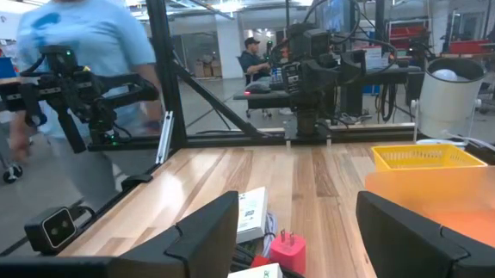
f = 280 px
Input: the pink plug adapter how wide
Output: roughly 4.0 cm
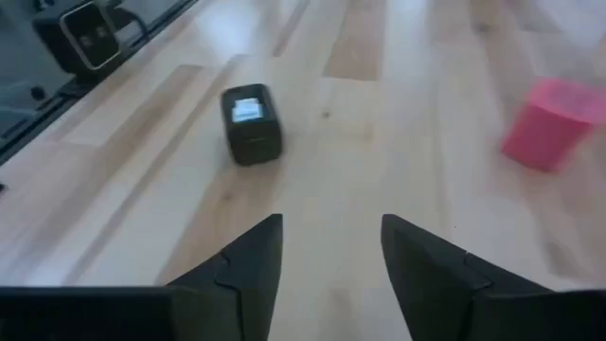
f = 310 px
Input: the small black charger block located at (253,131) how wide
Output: roughly 3.0 cm
